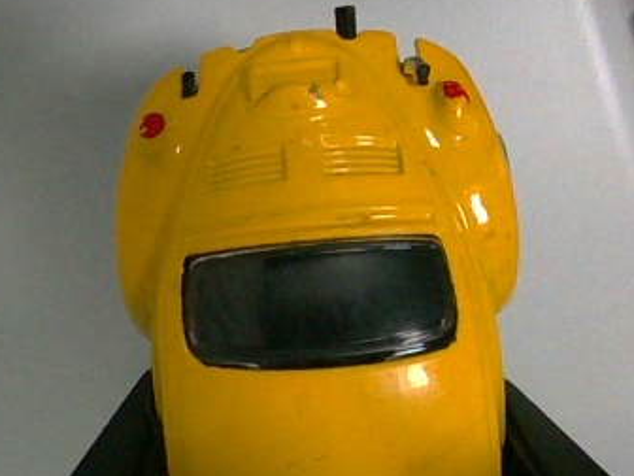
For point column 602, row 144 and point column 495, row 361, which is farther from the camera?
Point column 602, row 144.
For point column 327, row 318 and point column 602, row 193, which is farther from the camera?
Point column 602, row 193.
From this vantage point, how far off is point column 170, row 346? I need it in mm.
~77 mm.
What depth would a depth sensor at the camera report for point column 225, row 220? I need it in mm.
~77 mm.
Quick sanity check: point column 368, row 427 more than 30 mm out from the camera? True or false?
True.
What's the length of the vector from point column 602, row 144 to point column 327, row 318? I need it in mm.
~109 mm.
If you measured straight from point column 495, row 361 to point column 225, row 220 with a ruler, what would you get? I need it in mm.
~32 mm.
